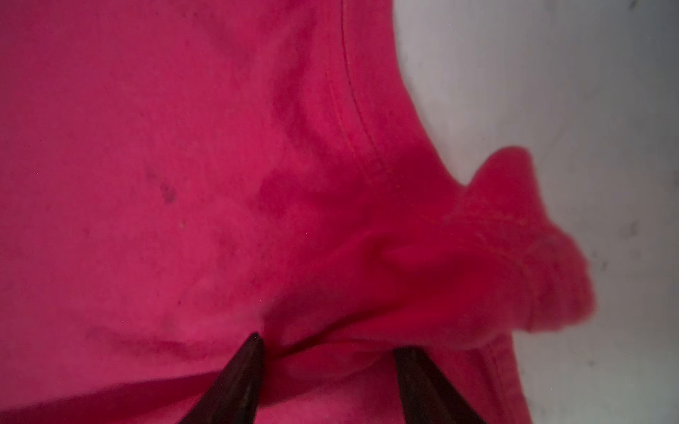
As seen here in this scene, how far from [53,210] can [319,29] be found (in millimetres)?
155

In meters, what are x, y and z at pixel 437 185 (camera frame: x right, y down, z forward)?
(0.043, -0.009, 0.094)

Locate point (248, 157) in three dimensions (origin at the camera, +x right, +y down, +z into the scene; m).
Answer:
(-0.034, -0.021, 0.102)

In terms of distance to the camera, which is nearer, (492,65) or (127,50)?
(492,65)

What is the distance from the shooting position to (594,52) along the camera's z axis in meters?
0.086

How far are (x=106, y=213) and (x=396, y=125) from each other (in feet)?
0.460

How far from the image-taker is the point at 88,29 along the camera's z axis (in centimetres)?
11.9

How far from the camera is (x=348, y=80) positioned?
0.313 ft

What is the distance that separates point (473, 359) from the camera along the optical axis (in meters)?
0.091

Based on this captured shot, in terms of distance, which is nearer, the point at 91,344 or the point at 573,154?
the point at 573,154

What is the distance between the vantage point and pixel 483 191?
0.092 metres

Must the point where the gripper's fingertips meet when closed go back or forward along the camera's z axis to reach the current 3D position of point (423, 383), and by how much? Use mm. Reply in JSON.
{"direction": "back", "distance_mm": 26}

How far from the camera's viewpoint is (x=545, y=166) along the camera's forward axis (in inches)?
3.50

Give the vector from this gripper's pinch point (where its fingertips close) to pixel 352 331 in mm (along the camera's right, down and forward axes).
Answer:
(11, -5, 0)

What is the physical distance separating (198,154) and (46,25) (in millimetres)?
115

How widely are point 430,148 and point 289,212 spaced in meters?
0.062

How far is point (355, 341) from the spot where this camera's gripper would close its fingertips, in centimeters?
1.2

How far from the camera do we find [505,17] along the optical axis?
91 mm

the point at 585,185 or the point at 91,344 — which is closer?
the point at 585,185

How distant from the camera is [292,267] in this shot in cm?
10.0

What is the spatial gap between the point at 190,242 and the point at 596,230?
16.0 cm

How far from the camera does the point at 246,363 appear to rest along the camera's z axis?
0.249ft

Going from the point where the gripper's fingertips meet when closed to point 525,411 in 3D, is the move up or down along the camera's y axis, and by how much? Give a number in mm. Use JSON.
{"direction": "down", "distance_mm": 21}

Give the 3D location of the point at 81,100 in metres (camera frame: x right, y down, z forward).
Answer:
(-0.124, -0.052, 0.119)

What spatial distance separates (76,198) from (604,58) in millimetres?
232
